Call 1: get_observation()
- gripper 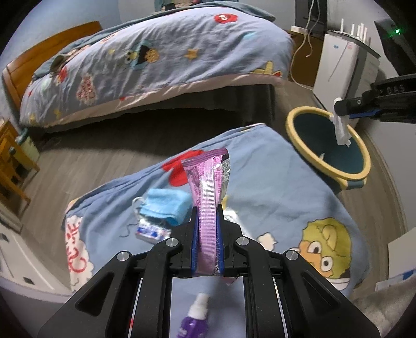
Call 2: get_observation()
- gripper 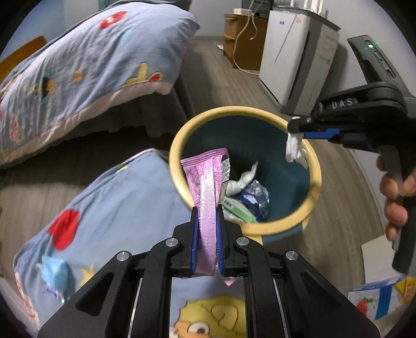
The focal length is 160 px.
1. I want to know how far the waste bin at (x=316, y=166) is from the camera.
approximately 23.6 cm
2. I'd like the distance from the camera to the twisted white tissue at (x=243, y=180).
approximately 40.9 cm
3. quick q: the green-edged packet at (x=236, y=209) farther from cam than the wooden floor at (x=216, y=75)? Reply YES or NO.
NO
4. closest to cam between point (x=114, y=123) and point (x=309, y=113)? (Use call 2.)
point (x=114, y=123)
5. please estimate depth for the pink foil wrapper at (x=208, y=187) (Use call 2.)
approximately 13.1 cm
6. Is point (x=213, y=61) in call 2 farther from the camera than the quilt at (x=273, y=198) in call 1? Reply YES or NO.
YES
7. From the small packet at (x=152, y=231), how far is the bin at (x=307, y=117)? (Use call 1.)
approximately 47.7 cm
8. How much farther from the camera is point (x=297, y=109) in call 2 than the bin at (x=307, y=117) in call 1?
36.2 cm
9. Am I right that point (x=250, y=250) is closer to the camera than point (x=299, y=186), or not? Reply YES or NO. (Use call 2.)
YES
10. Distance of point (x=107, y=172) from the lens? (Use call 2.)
approximately 24.8 cm
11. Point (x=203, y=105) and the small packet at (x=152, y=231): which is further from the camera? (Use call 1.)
point (x=203, y=105)
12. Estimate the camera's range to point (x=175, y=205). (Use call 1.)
approximately 21.3 cm
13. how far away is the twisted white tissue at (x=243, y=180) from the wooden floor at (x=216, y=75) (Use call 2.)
approximately 93.4 cm
